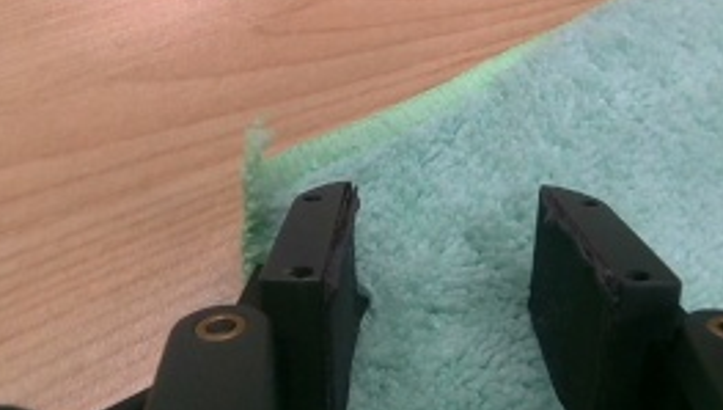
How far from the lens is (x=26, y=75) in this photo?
0.13 metres

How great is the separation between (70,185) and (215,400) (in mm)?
74

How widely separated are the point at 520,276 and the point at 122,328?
0.07m

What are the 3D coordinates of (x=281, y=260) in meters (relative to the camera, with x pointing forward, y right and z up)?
(0.079, -0.010, -0.007)

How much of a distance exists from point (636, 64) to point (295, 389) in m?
0.12

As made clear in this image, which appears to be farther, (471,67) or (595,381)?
(471,67)

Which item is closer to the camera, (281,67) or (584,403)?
(584,403)

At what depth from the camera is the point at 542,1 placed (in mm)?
158

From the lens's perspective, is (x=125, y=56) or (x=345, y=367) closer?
(x=345, y=367)

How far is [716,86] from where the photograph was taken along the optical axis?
0.458 ft

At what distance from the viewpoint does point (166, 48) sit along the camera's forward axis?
0.451 feet

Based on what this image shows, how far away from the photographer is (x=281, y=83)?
5.33 inches

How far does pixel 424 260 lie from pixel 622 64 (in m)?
0.08

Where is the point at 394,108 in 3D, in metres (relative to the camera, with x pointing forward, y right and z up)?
(0.129, 0.007, 0.020)

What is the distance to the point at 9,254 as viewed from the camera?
11.0cm

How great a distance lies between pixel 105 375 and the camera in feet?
0.33

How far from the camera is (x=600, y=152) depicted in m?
0.12

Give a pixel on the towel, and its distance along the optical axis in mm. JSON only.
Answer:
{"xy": [716, 163], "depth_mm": 124}
